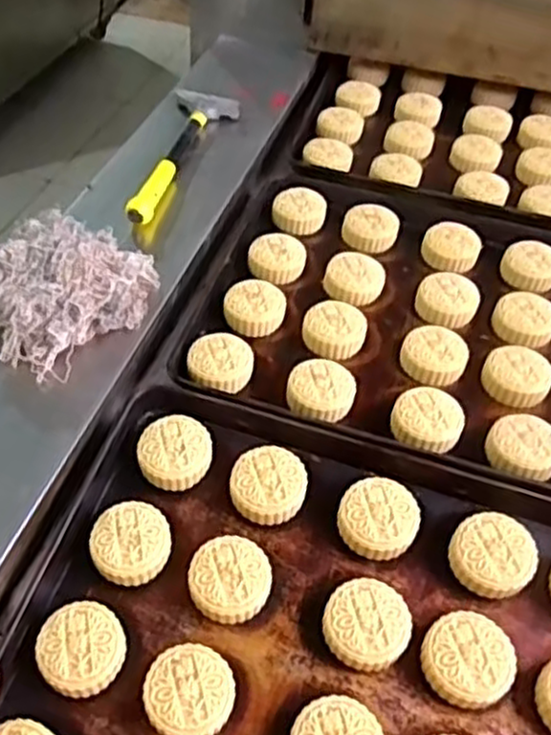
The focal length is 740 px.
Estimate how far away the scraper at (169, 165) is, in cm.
97.6
